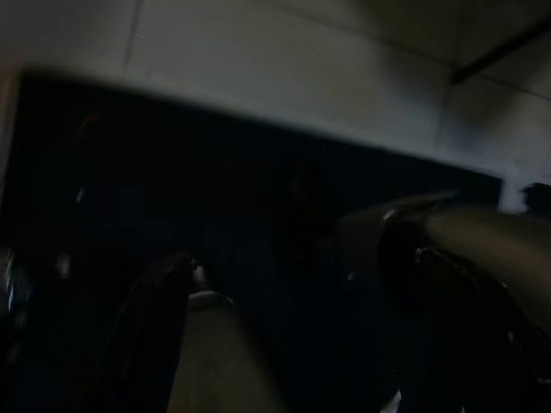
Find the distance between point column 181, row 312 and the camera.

3.9 in.

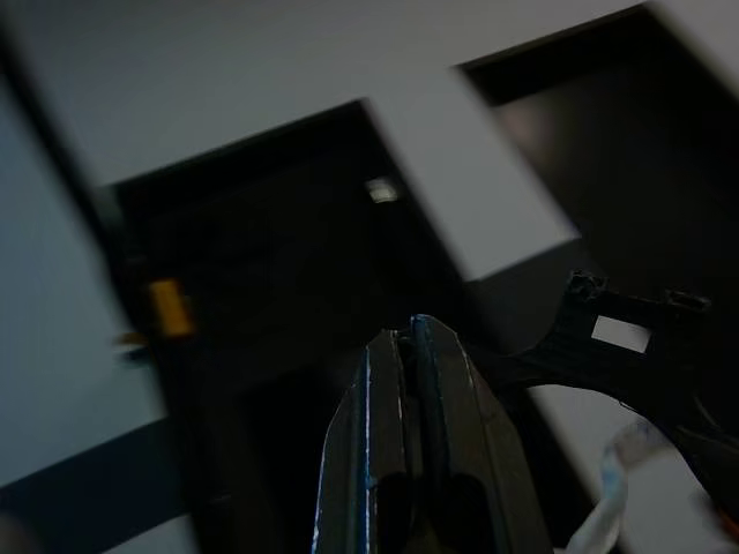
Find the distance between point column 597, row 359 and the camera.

5.7 in.

